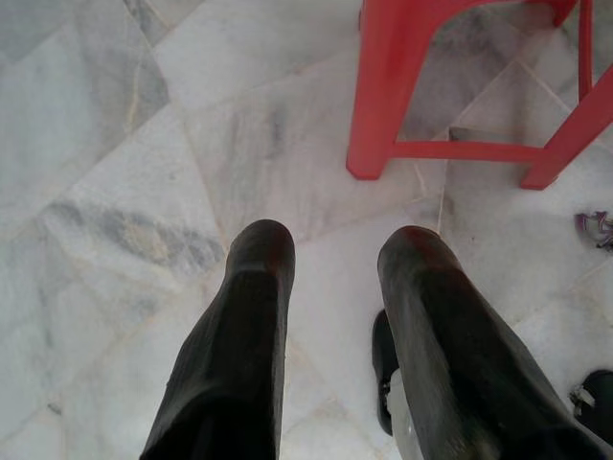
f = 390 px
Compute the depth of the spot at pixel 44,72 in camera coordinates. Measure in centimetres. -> ~84.9 centimetres.
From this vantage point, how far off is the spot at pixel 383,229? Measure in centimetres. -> ~66.2 centimetres.
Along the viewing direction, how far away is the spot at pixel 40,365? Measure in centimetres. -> ~73.2 centimetres.
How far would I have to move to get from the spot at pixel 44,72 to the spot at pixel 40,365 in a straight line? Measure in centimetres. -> ~61.9 centimetres.
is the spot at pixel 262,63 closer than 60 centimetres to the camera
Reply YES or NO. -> NO.
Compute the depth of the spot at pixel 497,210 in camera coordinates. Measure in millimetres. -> ~642 millimetres.
